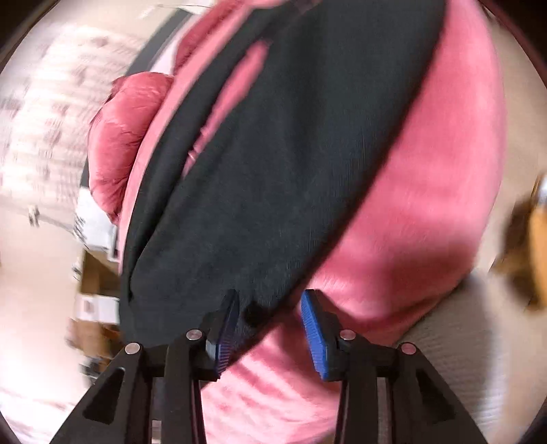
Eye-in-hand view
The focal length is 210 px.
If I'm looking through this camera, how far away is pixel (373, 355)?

Approximately 0.065 meters.

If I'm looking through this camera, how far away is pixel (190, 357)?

Approximately 0.066 meters.

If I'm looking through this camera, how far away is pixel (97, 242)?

Approximately 1.540 meters.

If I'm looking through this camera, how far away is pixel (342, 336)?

Approximately 0.075 meters.

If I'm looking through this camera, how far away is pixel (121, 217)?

Approximately 0.919 meters.

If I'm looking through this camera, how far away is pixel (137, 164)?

Approximately 0.854 meters.

